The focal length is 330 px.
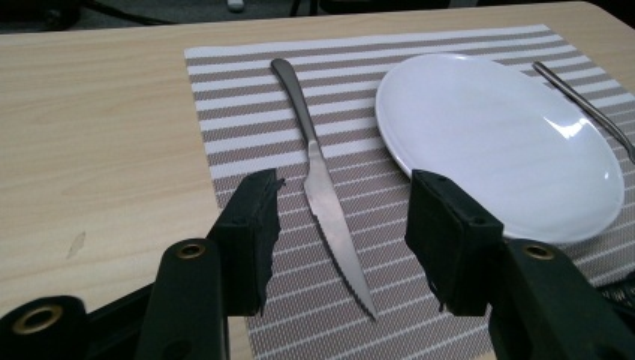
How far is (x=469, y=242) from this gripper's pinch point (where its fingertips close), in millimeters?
47

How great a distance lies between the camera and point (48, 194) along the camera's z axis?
0.199 meters

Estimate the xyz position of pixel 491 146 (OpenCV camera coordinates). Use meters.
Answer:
(0.146, -0.028, 0.270)

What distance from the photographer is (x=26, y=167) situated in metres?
0.208

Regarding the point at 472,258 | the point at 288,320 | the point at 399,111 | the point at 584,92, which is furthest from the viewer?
the point at 584,92

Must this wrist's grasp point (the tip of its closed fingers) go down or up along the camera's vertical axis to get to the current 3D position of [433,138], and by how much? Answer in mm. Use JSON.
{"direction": "up", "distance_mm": 41}

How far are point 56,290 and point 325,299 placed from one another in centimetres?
14.3

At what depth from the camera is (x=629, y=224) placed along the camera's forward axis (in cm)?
24.7

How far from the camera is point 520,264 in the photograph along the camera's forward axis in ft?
0.212

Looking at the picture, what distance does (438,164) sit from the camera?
25.0 centimetres

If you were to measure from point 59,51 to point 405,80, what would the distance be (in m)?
0.299

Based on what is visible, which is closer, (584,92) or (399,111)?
(399,111)

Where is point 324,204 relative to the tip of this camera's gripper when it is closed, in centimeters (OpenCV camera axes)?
(-0.5, 0.9, 10.5)

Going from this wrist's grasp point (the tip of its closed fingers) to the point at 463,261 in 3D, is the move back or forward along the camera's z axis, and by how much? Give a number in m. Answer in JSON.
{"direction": "back", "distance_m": 0.037}

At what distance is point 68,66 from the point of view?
0.265m

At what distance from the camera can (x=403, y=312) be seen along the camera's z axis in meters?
0.186

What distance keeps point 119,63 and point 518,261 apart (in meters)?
0.319

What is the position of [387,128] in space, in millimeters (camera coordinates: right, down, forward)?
(53, -40, 249)

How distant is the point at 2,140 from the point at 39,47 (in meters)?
0.105

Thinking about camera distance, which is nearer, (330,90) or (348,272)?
(348,272)

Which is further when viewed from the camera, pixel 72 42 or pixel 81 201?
pixel 72 42

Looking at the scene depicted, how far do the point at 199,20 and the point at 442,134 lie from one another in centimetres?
148.3

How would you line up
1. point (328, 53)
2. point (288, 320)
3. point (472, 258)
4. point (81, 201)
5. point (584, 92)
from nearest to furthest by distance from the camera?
point (472, 258)
point (288, 320)
point (81, 201)
point (328, 53)
point (584, 92)

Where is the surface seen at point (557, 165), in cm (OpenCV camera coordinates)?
(19.8, -1.2, 26.6)

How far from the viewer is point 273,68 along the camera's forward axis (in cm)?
29.3

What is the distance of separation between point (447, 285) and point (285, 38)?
306 mm

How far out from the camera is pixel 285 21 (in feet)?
1.136
